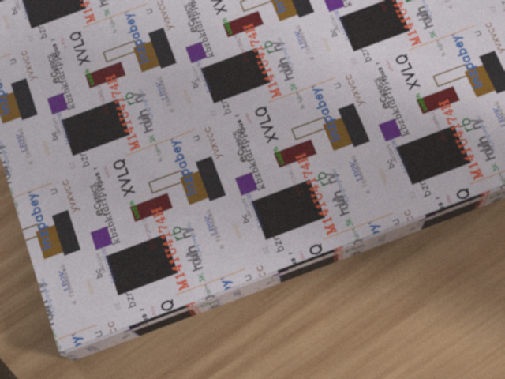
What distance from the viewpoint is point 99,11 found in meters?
0.398

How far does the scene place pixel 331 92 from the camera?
0.380 metres

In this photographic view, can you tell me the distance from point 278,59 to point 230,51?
20 millimetres

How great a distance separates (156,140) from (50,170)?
1.76 inches

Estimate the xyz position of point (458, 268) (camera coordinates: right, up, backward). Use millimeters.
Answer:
(82, -31, -377)

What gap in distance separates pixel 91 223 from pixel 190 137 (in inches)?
2.04

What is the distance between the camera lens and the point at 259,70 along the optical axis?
385mm

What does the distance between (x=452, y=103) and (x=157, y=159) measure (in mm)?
119

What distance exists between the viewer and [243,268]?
36.3 centimetres

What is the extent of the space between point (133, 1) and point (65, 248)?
109 millimetres

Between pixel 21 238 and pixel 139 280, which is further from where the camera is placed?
pixel 21 238

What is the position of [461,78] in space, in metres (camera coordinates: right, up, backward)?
(0.083, 0.044, -0.377)

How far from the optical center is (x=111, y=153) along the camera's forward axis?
0.380m

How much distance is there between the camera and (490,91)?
0.375 m

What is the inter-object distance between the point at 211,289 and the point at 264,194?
0.043 meters

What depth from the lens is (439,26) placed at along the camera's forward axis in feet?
1.261

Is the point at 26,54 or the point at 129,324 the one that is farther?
the point at 26,54

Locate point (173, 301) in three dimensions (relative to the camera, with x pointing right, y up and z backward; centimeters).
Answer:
(-3.0, -4.3, -36.1)

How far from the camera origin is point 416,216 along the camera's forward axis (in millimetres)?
363

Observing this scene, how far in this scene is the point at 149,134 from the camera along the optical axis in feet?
1.250

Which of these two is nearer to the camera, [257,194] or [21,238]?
[257,194]
